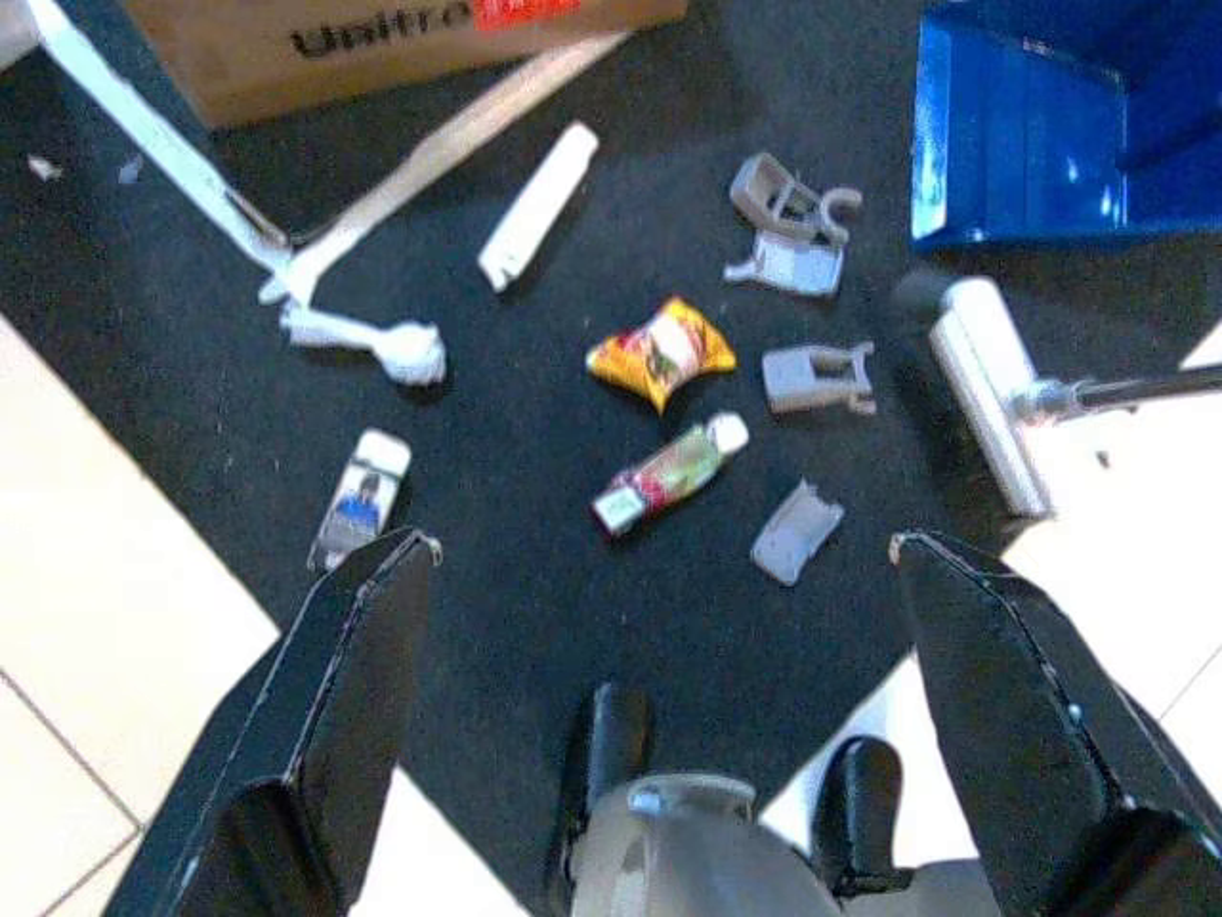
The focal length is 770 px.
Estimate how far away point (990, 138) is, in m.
0.80
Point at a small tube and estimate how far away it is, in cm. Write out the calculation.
Position in the image: (669, 476)
Endpoints: (600, 519), (745, 427)
Span in the image = √((745 − 600)² + (519 − 427)²) = 172 px
Physical span ≈ 15.9 cm
Depth = focal length × physical span ÷ span in the image = 770 × 15.9 ÷ 172 = 71.2 cm
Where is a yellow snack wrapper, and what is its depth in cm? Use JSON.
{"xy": [659, 352], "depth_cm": 67.2}
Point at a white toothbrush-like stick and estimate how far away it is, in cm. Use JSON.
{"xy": [537, 209], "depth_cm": 68.7}
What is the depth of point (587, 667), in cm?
67.6
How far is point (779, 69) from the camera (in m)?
0.77
